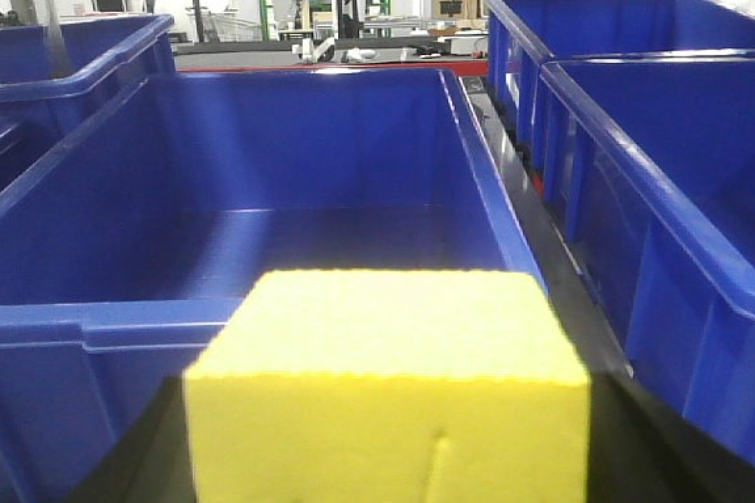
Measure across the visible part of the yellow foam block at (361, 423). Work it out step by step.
Actual size ≈ 4.7 cm
Edges: (188, 423), (589, 423)
Size in pixels = 589 - 188 = 401 px
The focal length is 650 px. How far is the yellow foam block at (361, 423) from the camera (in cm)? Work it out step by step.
Depth = focal length × actual size / size in pixels = 650 × 4.7 / 401 = 7.6 cm
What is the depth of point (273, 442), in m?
0.075
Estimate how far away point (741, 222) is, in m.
0.750
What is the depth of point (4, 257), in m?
0.436
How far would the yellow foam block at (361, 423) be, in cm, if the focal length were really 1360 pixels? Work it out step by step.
Depth = focal length × actual size / size in pixels = 1360 × 4.7 / 401 = 15.9 cm
